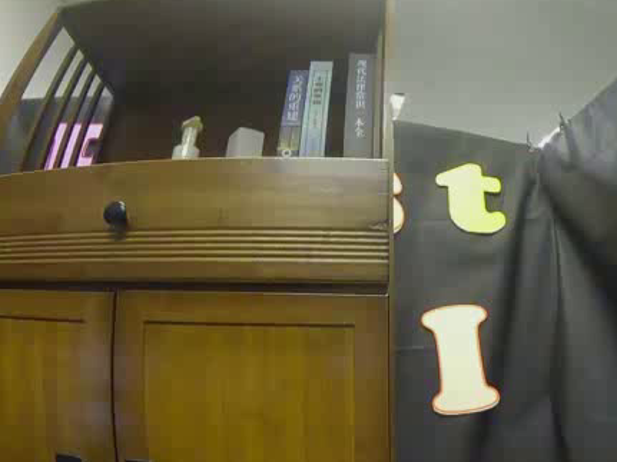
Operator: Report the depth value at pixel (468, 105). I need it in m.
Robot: 1.499 m.
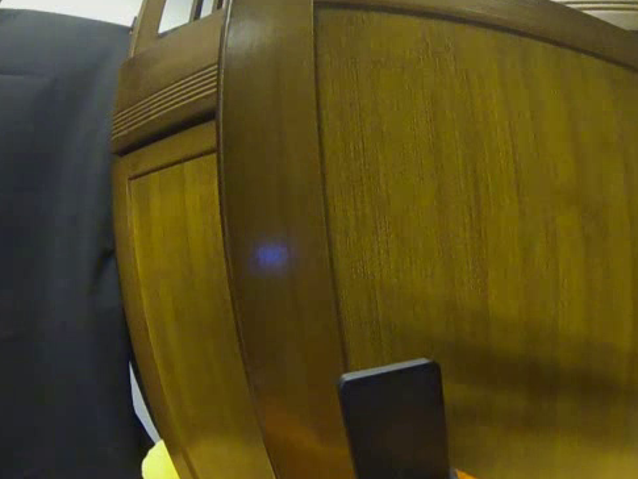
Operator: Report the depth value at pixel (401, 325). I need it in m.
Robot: 0.155 m.
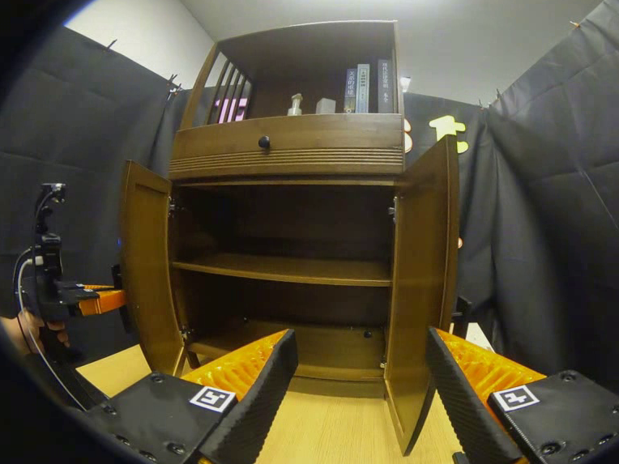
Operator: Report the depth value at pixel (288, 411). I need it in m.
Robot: 0.488 m.
